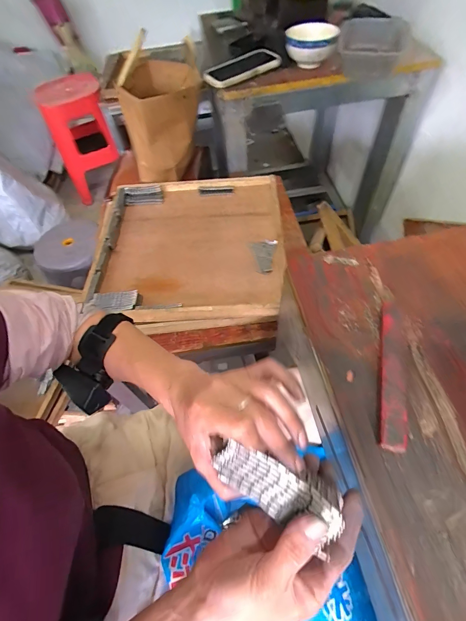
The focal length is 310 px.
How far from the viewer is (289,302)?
0.574 m

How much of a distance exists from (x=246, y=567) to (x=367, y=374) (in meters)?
0.193

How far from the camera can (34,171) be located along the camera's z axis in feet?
5.796

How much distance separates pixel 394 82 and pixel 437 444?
2.548 ft

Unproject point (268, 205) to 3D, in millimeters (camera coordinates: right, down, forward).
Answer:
(83, -246, 731)

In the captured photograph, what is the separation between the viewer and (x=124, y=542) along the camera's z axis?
0.336 meters

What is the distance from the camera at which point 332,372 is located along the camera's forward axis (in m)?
0.315

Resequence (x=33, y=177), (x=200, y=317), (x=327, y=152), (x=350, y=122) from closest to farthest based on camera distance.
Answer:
1. (x=200, y=317)
2. (x=350, y=122)
3. (x=327, y=152)
4. (x=33, y=177)

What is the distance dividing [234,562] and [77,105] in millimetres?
1810

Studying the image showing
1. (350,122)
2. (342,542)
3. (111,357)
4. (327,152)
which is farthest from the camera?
(327,152)

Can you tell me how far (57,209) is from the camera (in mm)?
1438

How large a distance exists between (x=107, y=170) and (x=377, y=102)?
1.285 metres

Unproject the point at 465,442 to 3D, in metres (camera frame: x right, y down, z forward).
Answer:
(0.204, 0.116, 0.272)

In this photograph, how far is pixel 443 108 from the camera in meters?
0.771

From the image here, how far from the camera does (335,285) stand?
1.218 feet

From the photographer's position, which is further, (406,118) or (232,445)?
(406,118)

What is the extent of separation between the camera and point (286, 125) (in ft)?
6.068

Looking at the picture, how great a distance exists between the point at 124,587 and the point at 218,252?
555mm

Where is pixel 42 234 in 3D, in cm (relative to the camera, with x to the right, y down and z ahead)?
(-83.9, -33.3, 136.8)

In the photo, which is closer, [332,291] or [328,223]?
[332,291]

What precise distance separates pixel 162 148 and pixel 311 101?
444 millimetres

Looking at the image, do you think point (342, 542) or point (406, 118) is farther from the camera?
point (406, 118)

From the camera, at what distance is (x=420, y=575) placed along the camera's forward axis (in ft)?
0.749
